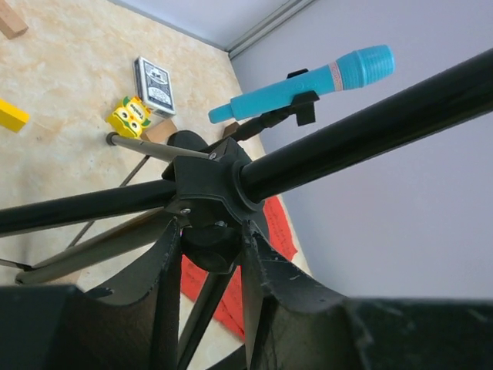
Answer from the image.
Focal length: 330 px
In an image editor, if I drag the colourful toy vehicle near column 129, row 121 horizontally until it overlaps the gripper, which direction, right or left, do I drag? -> Right.
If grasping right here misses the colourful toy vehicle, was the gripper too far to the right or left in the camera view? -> Right.
